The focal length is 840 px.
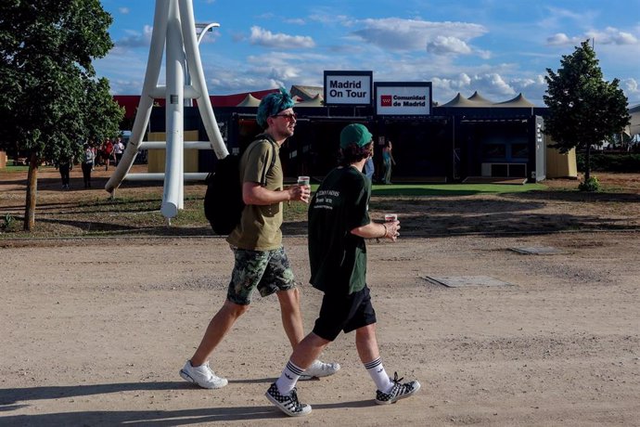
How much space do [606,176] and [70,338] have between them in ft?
106

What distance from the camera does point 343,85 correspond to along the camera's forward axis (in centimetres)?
3128

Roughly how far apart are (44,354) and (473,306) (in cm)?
413

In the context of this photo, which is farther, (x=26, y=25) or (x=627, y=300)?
(x=26, y=25)

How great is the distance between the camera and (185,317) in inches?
307

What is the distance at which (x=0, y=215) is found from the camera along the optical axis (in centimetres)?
1842

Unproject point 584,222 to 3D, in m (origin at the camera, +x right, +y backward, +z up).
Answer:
(5.53, -17.47, -0.18)

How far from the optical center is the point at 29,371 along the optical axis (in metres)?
5.81

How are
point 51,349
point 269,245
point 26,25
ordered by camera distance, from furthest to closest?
point 26,25
point 51,349
point 269,245

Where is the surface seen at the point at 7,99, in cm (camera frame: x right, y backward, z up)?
(-531, -1423, 193)

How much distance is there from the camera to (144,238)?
14.8 meters

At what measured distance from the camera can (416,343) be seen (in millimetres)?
6727

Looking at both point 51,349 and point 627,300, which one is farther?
point 627,300

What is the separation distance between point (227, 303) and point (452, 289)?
4624mm

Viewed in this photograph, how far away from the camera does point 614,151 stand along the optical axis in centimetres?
4981

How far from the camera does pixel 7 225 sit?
53.5ft

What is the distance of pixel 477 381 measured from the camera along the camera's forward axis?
18.5 feet

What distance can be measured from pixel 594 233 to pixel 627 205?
629 centimetres

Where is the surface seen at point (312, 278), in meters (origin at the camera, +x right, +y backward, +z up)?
(-0.05, -4.98, -0.39)

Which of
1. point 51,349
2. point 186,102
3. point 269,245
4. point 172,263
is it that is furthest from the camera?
point 186,102

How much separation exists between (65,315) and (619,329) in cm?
501

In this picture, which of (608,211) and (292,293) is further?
(608,211)

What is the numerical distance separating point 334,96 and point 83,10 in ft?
54.3
